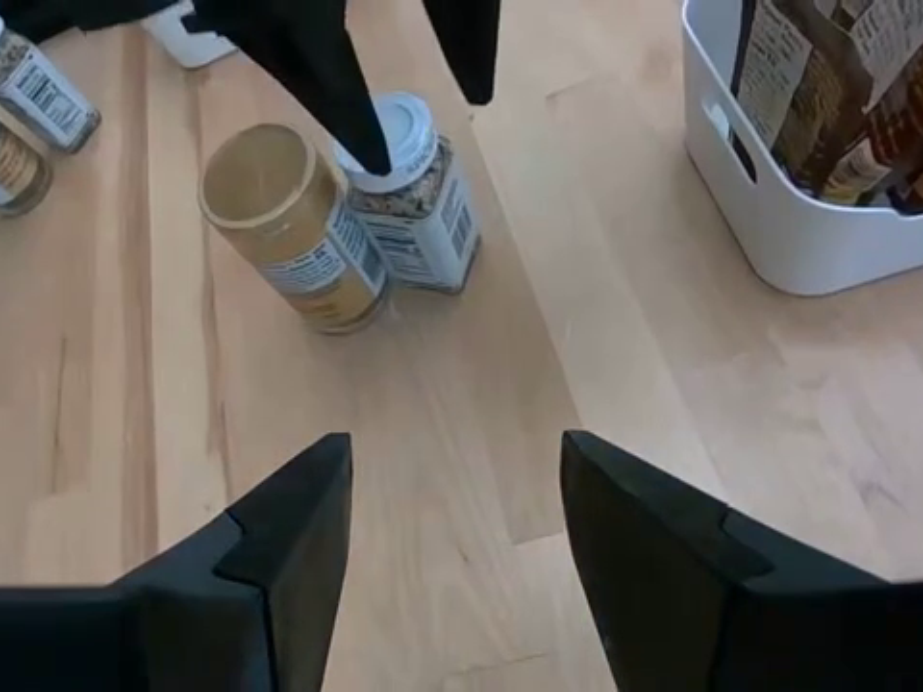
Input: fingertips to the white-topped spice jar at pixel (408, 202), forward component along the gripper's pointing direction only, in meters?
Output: around 0.184 m
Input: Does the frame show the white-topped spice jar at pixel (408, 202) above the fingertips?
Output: yep
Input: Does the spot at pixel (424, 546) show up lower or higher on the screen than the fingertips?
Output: lower
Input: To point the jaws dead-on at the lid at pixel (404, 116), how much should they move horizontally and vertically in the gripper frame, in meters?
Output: 0.008 m left, 0.056 m up
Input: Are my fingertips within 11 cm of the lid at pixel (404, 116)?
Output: nope
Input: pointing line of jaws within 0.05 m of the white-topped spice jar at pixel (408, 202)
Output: yep
